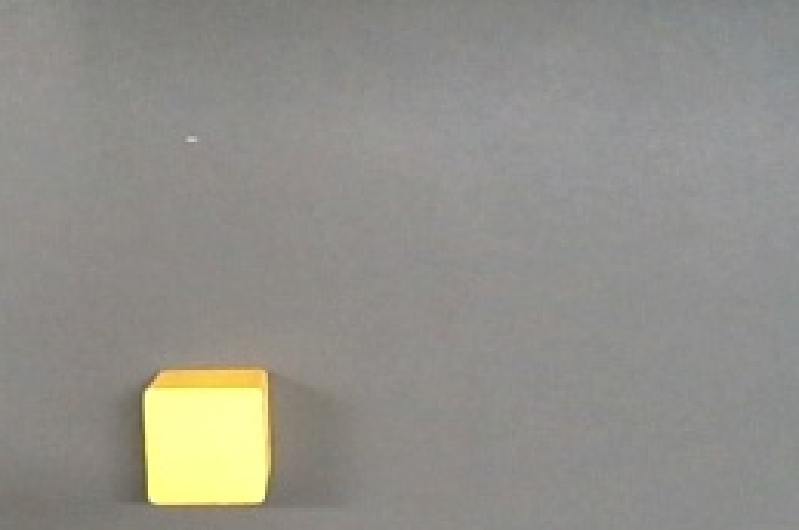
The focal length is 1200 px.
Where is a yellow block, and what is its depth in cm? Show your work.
Location: (205, 420)
Edge pixels: (146, 437), (269, 437)
Span in pixels = 269 - 146 = 123 px
Physical span ≈ 5.1 cm
Distance from the camera = focal length × physical span / span in pixels = 1200 × 5.1 / 123 = 49.8 cm
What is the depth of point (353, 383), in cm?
53.8
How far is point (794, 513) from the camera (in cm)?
53.6
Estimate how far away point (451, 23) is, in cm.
50.5
